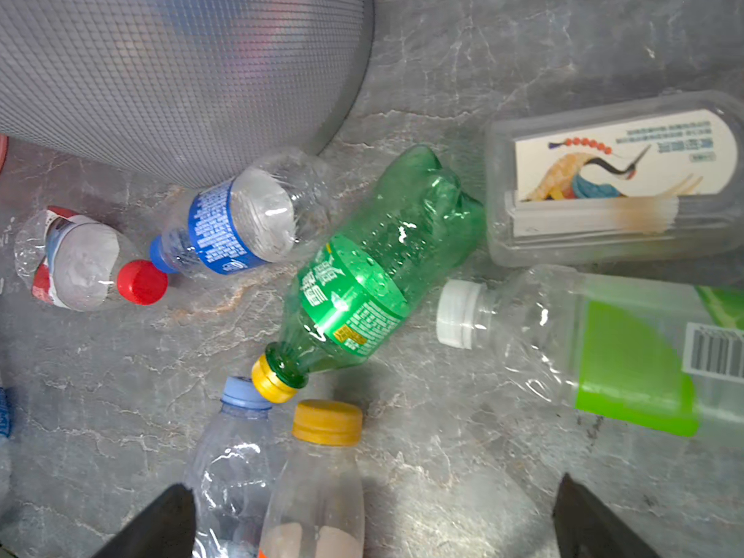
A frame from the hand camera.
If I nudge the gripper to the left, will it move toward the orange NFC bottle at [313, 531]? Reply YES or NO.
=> YES.
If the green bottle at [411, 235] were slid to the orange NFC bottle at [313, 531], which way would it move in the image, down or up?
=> Down.
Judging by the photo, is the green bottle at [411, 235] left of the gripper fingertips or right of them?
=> Right.
